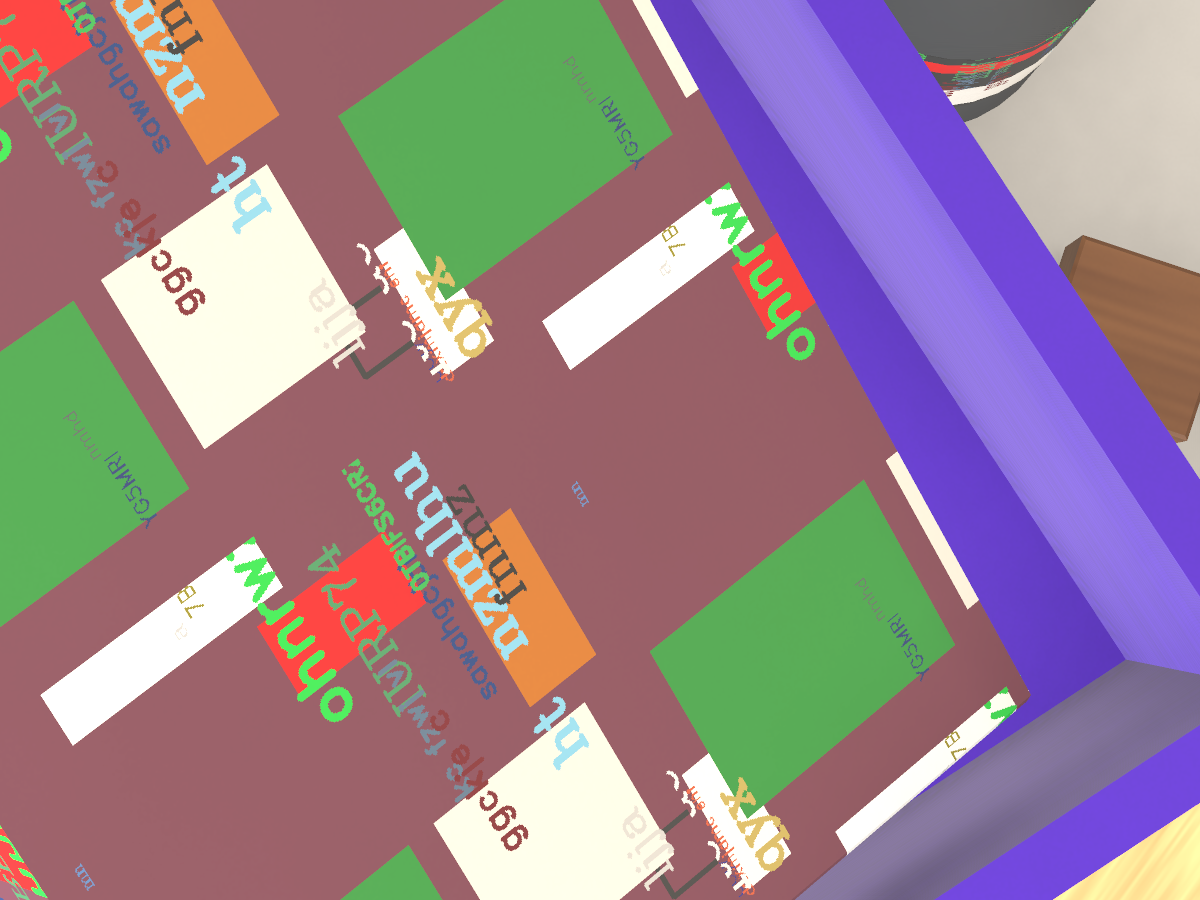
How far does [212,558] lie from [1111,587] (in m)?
0.226

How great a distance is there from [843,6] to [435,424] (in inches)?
4.03

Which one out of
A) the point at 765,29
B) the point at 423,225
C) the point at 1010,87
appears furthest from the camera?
the point at 1010,87

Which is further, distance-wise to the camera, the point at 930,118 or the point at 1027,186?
the point at 1027,186

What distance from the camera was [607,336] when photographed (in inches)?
24.43

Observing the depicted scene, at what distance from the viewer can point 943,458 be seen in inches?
31.79

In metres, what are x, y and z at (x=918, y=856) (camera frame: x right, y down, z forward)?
(0.058, 0.074, 0.707)

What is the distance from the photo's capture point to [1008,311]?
0.645m

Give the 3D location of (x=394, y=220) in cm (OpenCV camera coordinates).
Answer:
(-3.2, -3.5, 60.1)

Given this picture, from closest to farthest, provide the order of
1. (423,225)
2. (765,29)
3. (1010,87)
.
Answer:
1. (423,225)
2. (765,29)
3. (1010,87)

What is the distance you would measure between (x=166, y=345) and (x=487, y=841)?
95 millimetres

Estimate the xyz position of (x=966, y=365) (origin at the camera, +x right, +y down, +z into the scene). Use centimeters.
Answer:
(7.1, -1.6, 75.0)

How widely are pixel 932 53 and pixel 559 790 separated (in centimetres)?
16.0

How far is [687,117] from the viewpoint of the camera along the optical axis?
0.627 metres

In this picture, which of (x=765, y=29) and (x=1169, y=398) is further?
(x=1169, y=398)

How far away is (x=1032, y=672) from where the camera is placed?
80.6 cm

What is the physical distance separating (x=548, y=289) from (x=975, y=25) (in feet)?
0.334

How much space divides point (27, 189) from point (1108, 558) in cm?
24.3

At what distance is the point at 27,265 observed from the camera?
1.877 ft

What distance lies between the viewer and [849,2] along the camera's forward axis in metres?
0.643

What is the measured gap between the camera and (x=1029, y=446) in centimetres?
73.5

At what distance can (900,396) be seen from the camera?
808 millimetres
